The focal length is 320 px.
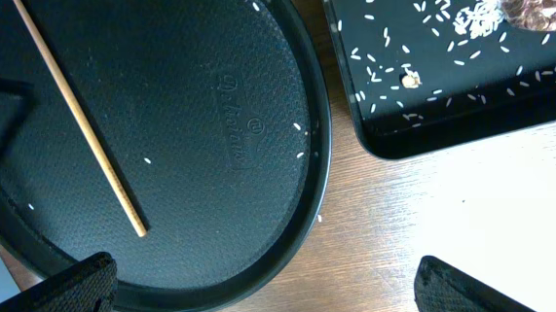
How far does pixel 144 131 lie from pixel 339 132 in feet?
0.556

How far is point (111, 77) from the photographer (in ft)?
0.873

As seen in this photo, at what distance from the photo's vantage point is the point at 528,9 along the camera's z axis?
0.211m

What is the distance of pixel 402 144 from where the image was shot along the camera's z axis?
237 mm

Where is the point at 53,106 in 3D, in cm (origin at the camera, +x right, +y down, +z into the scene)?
(-20.8, -4.6, 28.1)

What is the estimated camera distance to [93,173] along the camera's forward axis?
294mm

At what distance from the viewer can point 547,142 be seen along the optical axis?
9.66 inches

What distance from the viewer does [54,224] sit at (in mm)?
317

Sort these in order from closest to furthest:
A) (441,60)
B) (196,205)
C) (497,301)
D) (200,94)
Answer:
1. (497,301)
2. (441,60)
3. (200,94)
4. (196,205)

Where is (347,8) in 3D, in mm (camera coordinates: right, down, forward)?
(50, -107, 230)

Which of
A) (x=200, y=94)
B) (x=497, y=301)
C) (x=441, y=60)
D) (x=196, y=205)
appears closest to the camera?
(x=497, y=301)

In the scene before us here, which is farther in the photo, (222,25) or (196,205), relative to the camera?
(196,205)

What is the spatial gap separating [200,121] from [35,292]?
21.1 centimetres

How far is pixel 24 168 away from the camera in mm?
303

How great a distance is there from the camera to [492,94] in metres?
0.236

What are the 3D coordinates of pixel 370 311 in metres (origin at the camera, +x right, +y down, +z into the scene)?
(0.088, 0.148, 0.304)

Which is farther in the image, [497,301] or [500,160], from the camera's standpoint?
[500,160]

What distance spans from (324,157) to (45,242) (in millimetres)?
309

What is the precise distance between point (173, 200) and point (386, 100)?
0.670 ft

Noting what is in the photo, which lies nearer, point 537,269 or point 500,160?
point 500,160

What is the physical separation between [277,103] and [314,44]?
0.054 meters

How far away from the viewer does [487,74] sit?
0.763ft

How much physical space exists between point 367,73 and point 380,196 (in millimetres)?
103
